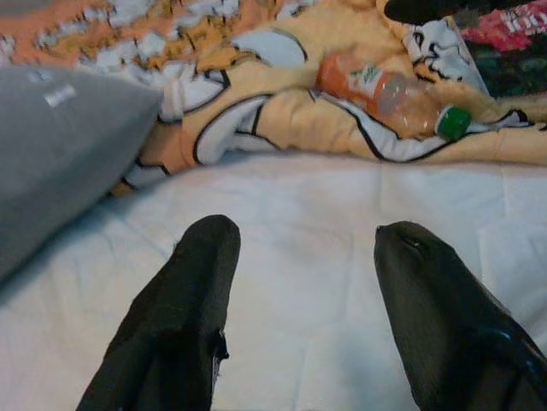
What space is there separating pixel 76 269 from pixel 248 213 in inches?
7.15

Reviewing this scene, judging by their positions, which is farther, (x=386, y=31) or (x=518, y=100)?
(x=386, y=31)

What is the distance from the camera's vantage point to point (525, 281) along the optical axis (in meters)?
0.305

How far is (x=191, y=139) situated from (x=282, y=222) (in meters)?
0.136

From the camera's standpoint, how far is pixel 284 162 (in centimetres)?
39.4

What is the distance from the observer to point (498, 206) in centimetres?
32.7

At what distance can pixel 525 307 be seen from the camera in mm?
304

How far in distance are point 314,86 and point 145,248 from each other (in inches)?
10.24

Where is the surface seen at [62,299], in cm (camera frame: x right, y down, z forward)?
(-20.3, 8.7, 32.9)

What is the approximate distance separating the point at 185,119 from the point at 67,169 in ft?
0.410

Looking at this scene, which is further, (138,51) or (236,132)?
(138,51)

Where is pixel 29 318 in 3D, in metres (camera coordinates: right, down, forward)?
(-0.230, 0.102, 0.322)

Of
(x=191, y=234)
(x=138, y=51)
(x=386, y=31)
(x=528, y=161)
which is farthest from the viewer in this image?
(x=138, y=51)

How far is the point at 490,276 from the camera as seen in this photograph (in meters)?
0.299

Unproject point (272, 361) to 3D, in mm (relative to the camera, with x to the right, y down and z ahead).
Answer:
(-3, 120, 270)

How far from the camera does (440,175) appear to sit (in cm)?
34.7

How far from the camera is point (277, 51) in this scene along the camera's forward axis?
424 millimetres

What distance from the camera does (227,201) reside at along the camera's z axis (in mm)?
374

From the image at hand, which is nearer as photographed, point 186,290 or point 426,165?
point 186,290

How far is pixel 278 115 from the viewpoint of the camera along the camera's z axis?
358mm

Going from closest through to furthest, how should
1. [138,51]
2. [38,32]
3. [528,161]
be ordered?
[528,161], [138,51], [38,32]

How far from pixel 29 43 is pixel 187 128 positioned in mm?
633

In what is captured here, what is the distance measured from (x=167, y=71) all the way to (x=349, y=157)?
328mm
